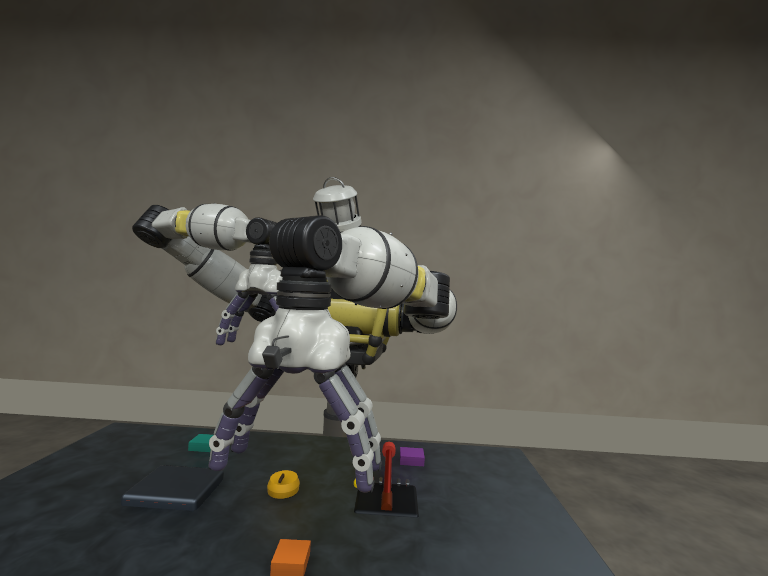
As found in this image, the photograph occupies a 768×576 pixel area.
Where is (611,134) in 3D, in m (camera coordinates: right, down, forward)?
(2.416, -1.630, 3.836)

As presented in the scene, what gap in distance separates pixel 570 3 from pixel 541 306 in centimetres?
322.3

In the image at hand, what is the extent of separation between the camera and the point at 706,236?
3826mm

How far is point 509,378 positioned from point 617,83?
3.339m

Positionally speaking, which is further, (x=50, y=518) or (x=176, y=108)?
(x=176, y=108)

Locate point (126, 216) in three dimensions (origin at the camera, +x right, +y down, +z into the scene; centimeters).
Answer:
(-286.4, -79.5, 401.7)

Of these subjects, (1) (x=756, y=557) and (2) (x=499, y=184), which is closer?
(1) (x=756, y=557)

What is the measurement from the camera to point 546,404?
391.3 centimetres

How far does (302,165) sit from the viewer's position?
12.944 feet

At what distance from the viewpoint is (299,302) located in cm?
52.5

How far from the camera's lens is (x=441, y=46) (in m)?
3.874

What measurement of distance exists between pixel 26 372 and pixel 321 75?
4692 mm

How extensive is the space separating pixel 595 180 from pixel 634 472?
2802mm

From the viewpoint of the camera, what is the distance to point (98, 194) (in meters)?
4.022

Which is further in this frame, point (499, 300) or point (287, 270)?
point (499, 300)

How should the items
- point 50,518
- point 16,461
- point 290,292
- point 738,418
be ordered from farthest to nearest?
point 738,418, point 16,461, point 50,518, point 290,292

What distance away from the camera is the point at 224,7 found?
12.921ft

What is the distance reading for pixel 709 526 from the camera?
2103mm

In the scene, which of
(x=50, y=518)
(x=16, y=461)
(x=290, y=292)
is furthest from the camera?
(x=16, y=461)

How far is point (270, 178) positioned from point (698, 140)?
457.7 centimetres

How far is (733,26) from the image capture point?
377.6cm

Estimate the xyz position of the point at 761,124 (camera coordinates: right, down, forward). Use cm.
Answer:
(395.8, -171.4, 378.7)

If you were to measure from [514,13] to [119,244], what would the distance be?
4.977 meters
